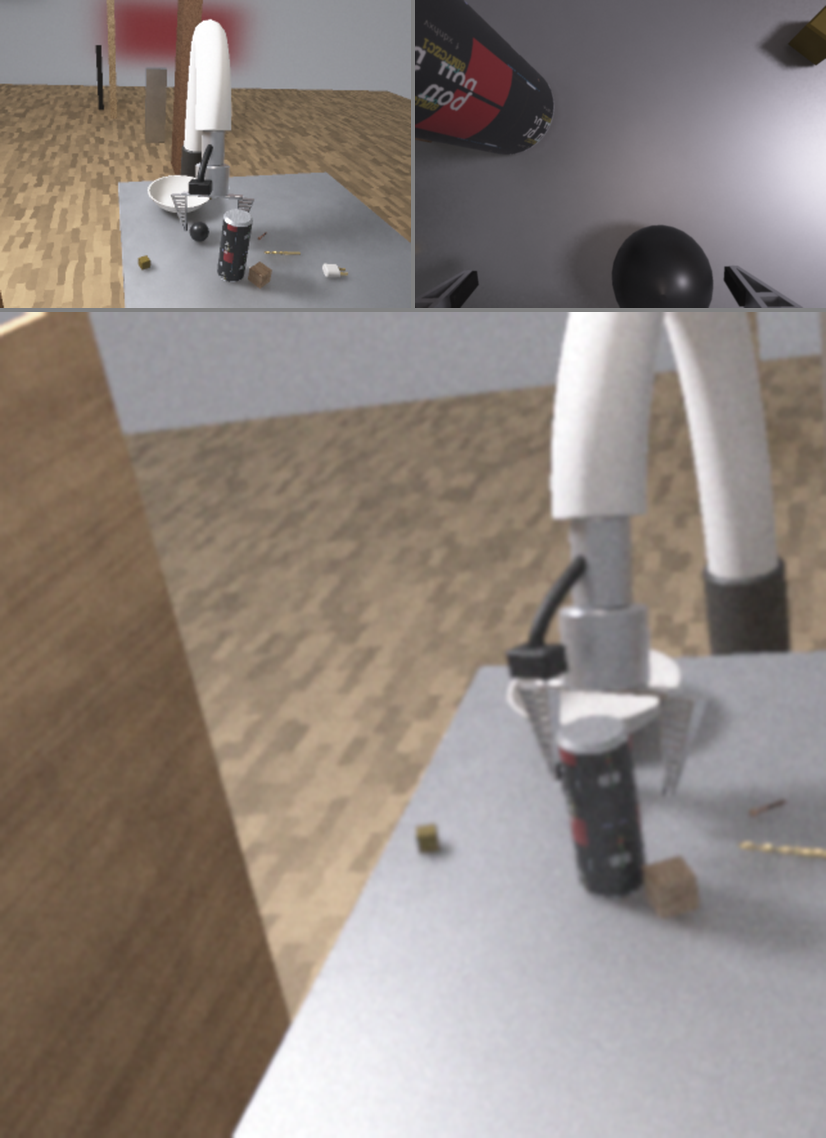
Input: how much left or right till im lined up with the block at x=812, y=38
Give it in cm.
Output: 10.1 cm to the right.
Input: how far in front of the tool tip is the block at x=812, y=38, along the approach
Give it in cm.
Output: Around 2.9 cm.
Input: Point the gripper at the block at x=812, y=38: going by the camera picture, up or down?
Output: Up.
